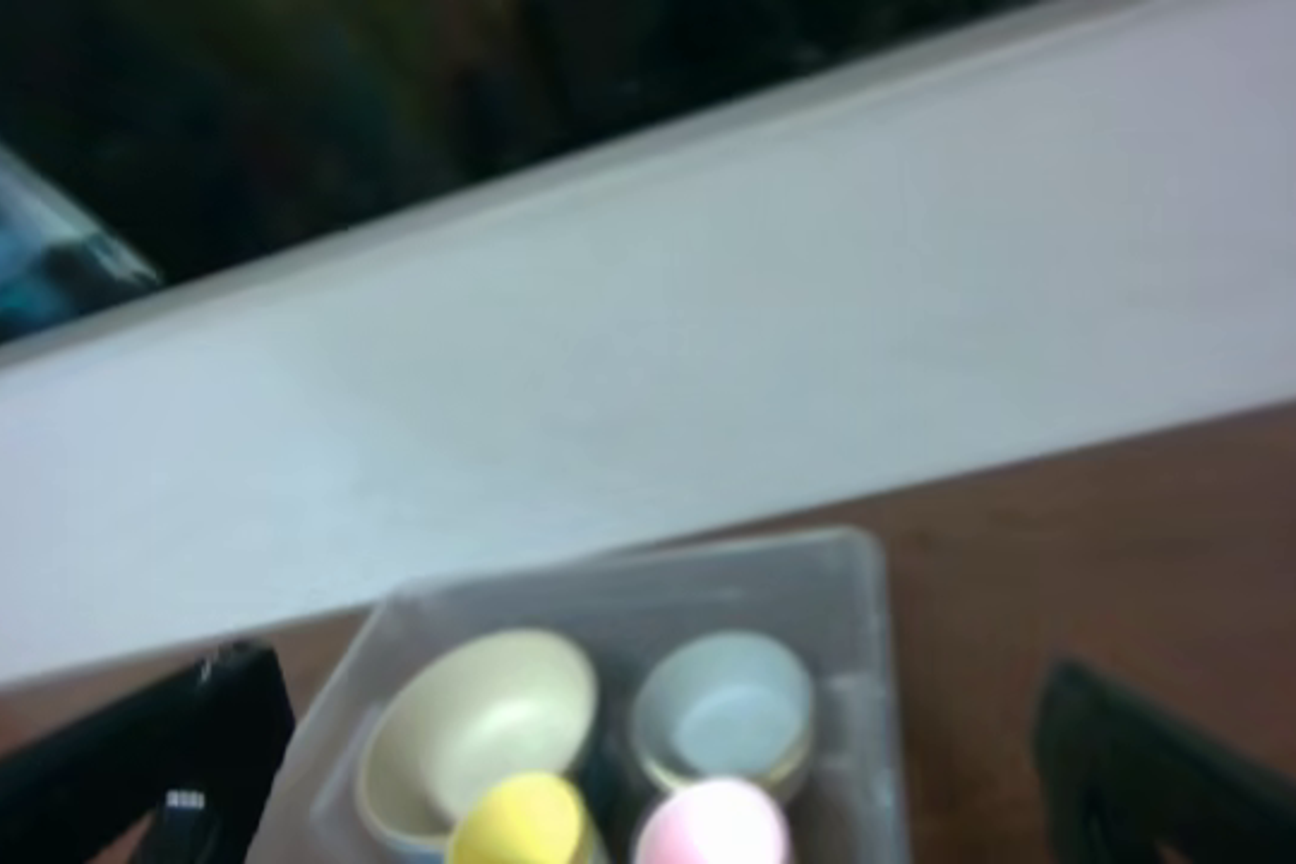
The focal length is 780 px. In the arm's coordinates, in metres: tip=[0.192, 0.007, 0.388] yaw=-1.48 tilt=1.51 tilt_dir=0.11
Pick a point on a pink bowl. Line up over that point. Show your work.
Pink bowl: pixel (716, 826)
Going straight down, the gripper lands: below the picture
Gap right in the picture ≈ -0.072 m
Gap up in the picture ≈ 0.189 m
Picture right, in the arm's axes = (cos(yaw), sin(yaw)) = (cos(-1.48), sin(-1.48)) = (0.091, -0.996)
Picture up, in the arm's axes = (-sin(yaw), cos(yaw)) = (0.996, 0.091)
Move = gap right * picture right + gap up * picture up = -0.072 * (0.091, -0.996) + 0.189 * (0.996, 0.091) = (0.182, 0.089) m
Target = tip + move = (0.192, 0.007) + (0.182, 0.089) = (0.374, 0.096) m
Distance to move = sqrt(0.182^2 + 0.089^2) = 0.203 m
Lined up to begin with (within 0.02 m)? 0.203 >= 0.02, so no
